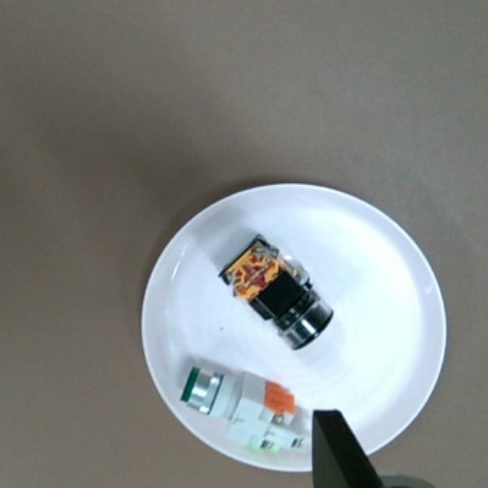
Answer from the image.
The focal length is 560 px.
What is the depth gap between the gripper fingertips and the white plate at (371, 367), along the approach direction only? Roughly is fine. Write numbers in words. Seven inches.
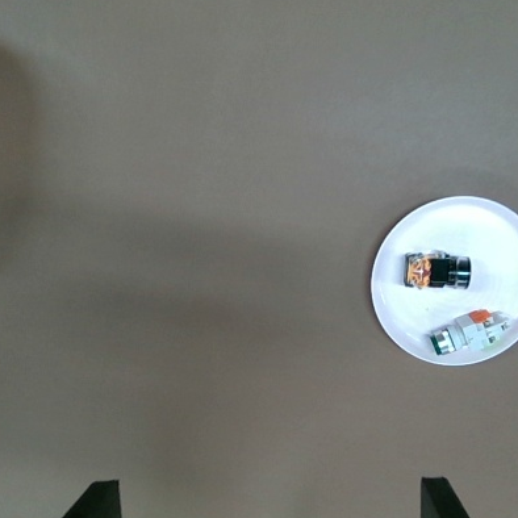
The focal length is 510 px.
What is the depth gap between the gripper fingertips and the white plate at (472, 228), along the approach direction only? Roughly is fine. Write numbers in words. Fifteen inches.
